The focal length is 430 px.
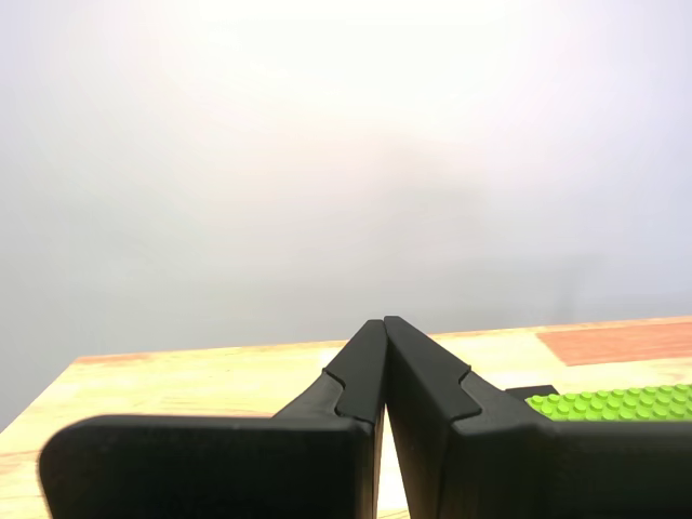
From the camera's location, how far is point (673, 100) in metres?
0.988

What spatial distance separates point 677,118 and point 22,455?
4.413ft

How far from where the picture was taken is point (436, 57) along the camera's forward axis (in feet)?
3.058

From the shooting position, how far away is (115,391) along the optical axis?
453 mm

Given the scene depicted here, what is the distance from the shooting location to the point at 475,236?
41.81 inches

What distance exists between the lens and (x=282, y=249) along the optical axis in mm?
1036

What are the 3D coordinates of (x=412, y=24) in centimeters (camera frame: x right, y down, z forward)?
(15.0, -50.4, 90.9)

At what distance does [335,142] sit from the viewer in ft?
3.185

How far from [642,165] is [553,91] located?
0.304 metres

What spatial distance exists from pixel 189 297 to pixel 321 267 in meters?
0.336

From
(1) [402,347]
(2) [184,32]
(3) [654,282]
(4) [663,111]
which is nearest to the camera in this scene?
(1) [402,347]

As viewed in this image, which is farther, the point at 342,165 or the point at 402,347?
the point at 342,165

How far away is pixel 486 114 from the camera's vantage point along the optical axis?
3.196 feet

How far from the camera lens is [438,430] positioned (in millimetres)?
63

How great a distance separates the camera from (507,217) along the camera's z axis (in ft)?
3.454

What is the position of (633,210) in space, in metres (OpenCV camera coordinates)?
(0.733, -0.122, 1.065)

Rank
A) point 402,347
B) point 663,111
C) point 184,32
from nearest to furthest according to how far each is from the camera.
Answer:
1. point 402,347
2. point 184,32
3. point 663,111

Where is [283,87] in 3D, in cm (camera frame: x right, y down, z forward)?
(-12.9, -37.5, 92.8)

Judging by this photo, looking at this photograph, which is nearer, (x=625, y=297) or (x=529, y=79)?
(x=529, y=79)

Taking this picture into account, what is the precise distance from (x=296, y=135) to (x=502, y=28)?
507 millimetres

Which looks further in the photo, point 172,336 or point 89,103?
point 172,336

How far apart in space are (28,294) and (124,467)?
124.0cm

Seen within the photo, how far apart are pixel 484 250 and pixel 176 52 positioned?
84.2cm
